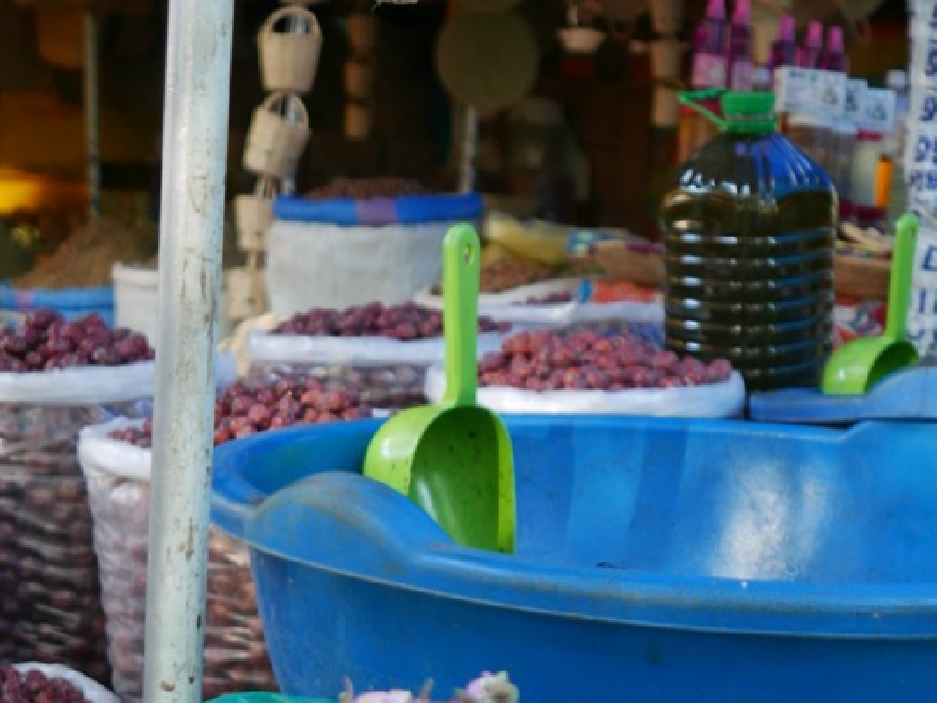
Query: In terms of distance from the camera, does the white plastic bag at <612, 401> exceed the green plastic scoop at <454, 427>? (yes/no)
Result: Yes
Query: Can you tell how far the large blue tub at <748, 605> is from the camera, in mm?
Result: 1221mm
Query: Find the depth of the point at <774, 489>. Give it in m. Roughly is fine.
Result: 1.75m
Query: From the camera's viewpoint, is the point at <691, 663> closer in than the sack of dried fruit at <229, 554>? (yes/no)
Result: Yes
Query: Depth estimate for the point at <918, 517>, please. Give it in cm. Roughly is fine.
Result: 169cm
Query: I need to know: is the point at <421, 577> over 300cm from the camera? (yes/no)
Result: No
